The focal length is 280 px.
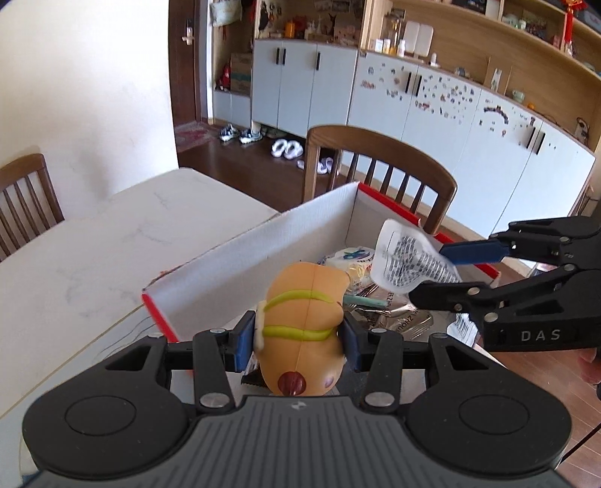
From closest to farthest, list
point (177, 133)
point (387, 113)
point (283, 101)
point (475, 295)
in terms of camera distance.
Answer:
point (475, 295)
point (387, 113)
point (283, 101)
point (177, 133)

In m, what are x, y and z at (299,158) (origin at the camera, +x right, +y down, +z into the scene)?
(0.014, -0.774, 2.295)

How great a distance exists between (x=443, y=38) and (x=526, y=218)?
1304mm

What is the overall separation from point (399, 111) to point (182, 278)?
5.845 feet

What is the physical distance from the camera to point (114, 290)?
31.1 cm

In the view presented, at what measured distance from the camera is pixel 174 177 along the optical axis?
0.518 m

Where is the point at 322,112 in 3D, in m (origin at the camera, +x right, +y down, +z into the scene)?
(0.179, -1.035, 1.936)

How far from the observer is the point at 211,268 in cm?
23.7

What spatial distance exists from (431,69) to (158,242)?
170.0 cm

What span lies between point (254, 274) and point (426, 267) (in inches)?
6.78

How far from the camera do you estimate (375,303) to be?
0.914 ft

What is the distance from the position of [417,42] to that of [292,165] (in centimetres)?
139.9

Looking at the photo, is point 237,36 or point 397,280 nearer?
point 397,280

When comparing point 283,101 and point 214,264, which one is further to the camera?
point 283,101

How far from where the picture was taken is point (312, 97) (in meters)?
1.911

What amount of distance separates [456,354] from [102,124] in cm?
123.5

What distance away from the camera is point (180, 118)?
8.752 ft

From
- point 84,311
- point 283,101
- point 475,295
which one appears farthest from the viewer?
point 283,101

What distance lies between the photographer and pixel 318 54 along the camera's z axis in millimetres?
1665

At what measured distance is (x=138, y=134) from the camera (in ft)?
3.241

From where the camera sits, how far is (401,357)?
0.255 feet

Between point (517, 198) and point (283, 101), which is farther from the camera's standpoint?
point (283, 101)

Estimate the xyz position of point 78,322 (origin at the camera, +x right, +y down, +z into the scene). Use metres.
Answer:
(-0.280, 0.092, 0.267)
